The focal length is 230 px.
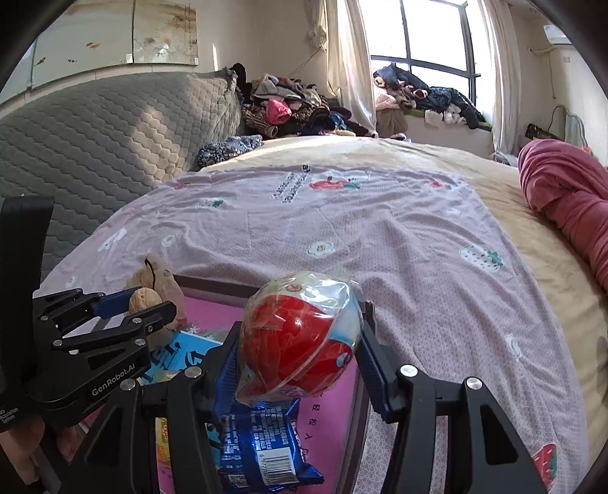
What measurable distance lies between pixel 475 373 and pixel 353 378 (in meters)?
0.115

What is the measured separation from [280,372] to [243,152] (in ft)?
3.778

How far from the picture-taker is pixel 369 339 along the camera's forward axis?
3.65 inches

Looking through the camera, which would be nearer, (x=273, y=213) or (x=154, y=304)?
(x=154, y=304)

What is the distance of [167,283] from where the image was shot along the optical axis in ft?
0.678

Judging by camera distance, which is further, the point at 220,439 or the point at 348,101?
the point at 348,101

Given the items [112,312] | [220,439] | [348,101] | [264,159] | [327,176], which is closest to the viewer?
[220,439]

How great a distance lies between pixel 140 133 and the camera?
25.12 inches

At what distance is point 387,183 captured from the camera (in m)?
0.491

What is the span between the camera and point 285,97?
4.440ft

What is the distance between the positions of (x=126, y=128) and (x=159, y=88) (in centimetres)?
31.0

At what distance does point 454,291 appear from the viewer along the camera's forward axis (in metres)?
0.226

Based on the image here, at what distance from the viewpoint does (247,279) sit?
0.271 metres

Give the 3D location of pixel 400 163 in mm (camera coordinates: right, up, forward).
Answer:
(337, 349, 691)

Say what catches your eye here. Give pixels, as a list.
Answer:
- headboard (95, 140)

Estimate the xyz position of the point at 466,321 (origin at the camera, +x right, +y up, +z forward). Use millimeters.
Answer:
(171, -58, 194)

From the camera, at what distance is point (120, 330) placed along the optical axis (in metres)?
0.109

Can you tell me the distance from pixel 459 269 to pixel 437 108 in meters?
2.488
